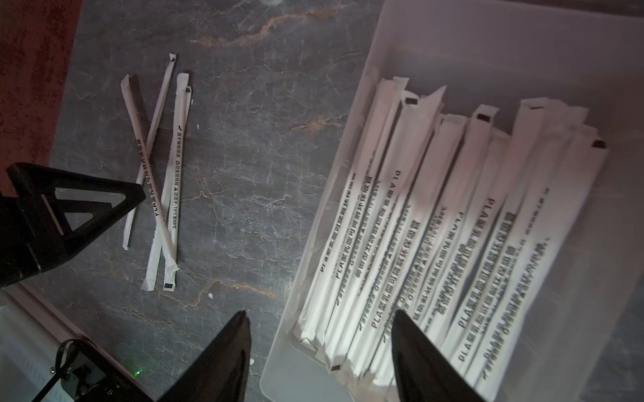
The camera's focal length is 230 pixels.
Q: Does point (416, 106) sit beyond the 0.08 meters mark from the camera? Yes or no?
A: yes
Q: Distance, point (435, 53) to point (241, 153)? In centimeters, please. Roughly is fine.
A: It comes to 20 centimeters.
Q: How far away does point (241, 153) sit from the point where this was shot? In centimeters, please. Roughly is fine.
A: Approximately 25 centimeters.
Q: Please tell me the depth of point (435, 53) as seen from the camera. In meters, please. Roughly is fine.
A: 0.19 meters from the camera.
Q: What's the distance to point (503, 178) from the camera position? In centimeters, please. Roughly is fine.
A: The camera is 17 centimeters from point (503, 178).
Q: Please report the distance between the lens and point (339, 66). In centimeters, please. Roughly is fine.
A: The camera is 22 centimeters from point (339, 66).
